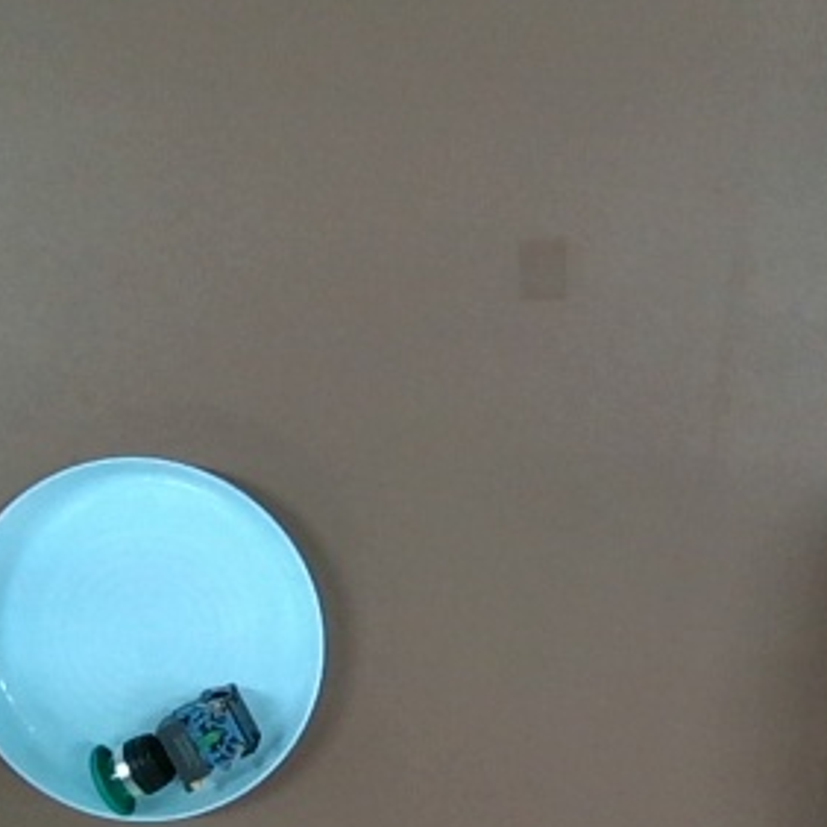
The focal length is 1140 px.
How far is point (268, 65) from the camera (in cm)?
54.6
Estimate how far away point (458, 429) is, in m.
0.567
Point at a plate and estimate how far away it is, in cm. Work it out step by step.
Position in the image: (133, 582)
Endpoints: (139, 458), (139, 819)
Apparent size = 819 − 458 = 361 px
True size ≈ 18.2 cm
Depth = focal length × true size / apparent size = 1140 × 18.2 / 361 = 57.5 cm
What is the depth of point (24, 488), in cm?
57.2
